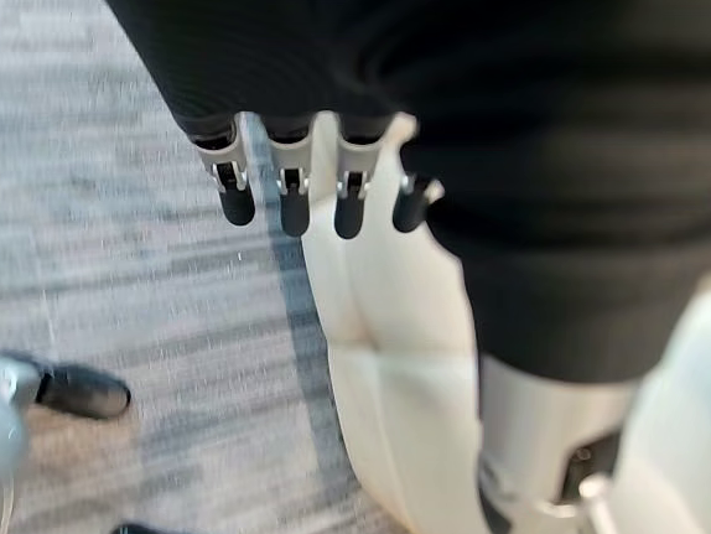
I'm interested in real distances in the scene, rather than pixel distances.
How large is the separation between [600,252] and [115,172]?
2.191ft

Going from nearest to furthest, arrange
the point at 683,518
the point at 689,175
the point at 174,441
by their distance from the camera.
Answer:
the point at 689,175 → the point at 683,518 → the point at 174,441

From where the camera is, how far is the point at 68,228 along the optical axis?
1.805 ft

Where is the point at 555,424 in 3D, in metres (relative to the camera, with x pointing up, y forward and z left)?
(-0.026, 0.062, -0.032)

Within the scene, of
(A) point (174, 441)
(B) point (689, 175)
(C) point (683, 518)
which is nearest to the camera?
(B) point (689, 175)

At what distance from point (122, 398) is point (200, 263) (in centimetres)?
21.6

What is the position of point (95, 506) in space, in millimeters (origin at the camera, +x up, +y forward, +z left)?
(-326, 507, 354)

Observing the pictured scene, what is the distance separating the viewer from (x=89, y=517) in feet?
1.65

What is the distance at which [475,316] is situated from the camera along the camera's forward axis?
0.07 metres

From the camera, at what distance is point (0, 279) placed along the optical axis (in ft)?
1.69

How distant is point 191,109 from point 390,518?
72.8 cm

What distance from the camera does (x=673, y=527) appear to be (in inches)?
8.27

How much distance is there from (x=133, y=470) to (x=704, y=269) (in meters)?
0.66

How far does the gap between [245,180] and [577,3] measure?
0.14m

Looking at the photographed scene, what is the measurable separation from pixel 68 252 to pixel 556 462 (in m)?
0.65

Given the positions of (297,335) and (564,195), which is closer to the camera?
(564,195)

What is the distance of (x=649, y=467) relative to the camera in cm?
22.1

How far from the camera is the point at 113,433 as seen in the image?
0.53 m

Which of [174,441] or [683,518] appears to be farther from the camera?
[174,441]

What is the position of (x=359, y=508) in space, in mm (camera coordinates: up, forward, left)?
(-406, 627, -7)

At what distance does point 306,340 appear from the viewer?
63.7 centimetres

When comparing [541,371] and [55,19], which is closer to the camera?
[541,371]

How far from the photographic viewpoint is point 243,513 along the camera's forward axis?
0.56m
